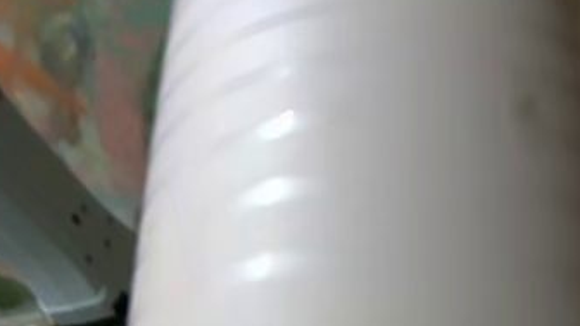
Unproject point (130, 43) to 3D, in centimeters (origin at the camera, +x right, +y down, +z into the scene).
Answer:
(-26.2, -20.1, 99.0)

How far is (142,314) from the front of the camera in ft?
0.27

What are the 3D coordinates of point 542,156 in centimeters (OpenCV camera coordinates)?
(2.7, -0.1, 5.7)

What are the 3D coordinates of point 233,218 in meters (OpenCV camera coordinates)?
(-0.006, 0.007, 0.071)

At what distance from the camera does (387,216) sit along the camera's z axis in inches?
2.47

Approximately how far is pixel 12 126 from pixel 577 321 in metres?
0.35

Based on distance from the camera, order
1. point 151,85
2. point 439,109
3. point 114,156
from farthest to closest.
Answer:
point 114,156, point 151,85, point 439,109

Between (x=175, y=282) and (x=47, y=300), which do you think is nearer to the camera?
(x=175, y=282)

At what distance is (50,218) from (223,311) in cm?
33.4

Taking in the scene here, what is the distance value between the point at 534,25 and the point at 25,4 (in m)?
1.03

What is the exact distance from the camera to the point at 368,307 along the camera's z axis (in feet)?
0.20

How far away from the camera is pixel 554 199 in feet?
0.20

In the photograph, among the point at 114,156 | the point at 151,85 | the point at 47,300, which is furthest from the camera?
the point at 114,156

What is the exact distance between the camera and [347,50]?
0.06 meters

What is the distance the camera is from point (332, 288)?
0.06 metres

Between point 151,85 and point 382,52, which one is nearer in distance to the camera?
point 382,52

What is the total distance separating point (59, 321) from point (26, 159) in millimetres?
118

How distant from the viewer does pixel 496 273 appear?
0.06m

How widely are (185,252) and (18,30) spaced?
3.392 feet

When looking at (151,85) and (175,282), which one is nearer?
(175,282)

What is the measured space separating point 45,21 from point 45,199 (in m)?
0.70

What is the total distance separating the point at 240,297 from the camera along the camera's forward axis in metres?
0.07

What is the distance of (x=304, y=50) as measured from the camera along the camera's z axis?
0.208 ft
